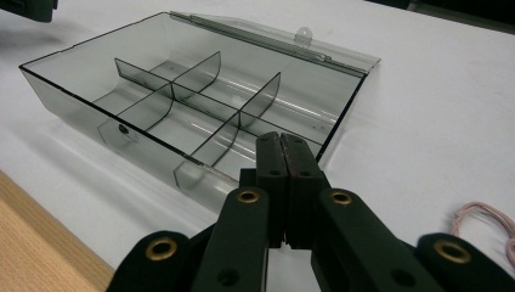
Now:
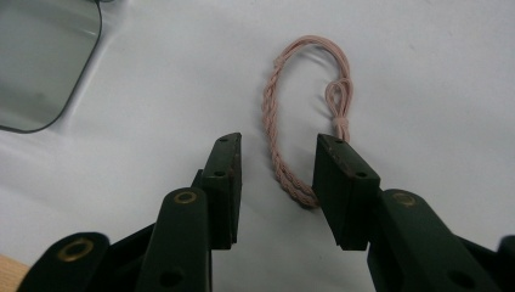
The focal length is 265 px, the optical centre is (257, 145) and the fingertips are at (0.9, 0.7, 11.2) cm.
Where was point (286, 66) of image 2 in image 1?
[463, 218]
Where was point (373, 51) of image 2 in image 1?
out of view
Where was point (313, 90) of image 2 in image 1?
[488, 243]
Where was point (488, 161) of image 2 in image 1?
out of view
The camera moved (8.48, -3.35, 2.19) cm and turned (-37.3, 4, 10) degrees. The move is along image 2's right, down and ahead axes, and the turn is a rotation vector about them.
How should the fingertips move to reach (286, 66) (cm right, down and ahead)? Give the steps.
Same point in image 1: (463, 218)
Lens distortion: small
Corrected for the turn = (463, 218) rotated by (37.3, -4, -10) degrees = (444, 2)
Parallax in x = 444 - 286 = 158 px
Pixels from centre = 444 - 257 = 187 px
Depth = (focal length × move right - pixels from centre × move ahead) / parallax = (265 × 8.48 - 187 × 2.19) / 158 = (2247.2 - 409.53) / 158 = 1837.67 / 158 = 11.6 cm
Right of the camera = (x - centre x) × depth / focal length = (286 - 257) × 11.6 / 265 = 1.3 cm
Down from the camera = (y - centre y) × depth / focal length = (66 - 145) × 11.6 / 265 = -3.5 cm
From the fingertips = (right, down, depth) - fingertips = (1.3, -3.5, 11.6) - (0.9, 0.7, 11.2) = (0.4, -4.2, 0.4) cm
If I closed now, would that point be between the fingertips? no
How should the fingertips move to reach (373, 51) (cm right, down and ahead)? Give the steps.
Same point in image 1: out of view, so can't triangulate
Estimated depth ≈ 12.3 cm
Right of the camera = (x - centre x) × depth / focal length = (373 - 257) × 12.3 / 265 = 5.4 cm
Down from the camera = (y - centre y) × depth / focal length = (51 - 145) × 12.3 / 265 = -4.4 cm
From the fingertips = (right, down, depth) - fingertips = (5.4, -4.4, 12.3) - (0.9, 0.7, 11.2) = (4.5, -5.1, 1.1) cm
If I closed now, would that point be between the fingertips? no
